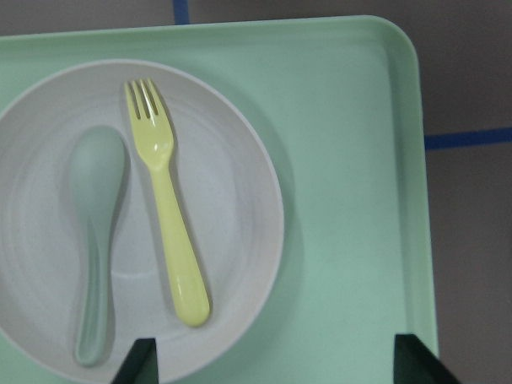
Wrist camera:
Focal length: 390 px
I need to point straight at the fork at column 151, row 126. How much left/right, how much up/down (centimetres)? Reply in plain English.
7.4 centimeters left and 9.8 centimeters up in the end effector's frame.

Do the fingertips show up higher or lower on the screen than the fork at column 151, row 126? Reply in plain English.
The fingertips are lower in the frame.

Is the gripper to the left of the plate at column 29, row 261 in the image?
No

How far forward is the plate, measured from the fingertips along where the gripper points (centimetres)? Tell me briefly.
Looks like 10.6 centimeters.

